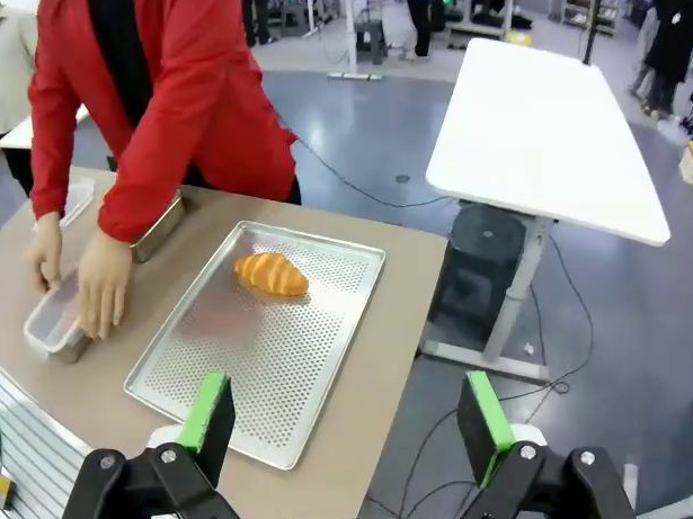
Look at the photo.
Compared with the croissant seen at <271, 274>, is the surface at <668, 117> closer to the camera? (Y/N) N
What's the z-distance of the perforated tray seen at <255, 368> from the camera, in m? That's 0.588 m.
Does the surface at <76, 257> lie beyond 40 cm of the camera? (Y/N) Y
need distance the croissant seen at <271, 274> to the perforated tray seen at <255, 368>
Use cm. approx 15.8 cm
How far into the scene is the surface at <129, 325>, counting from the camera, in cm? Approximately 65.3 cm.
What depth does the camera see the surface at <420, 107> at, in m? That's 2.899 m.
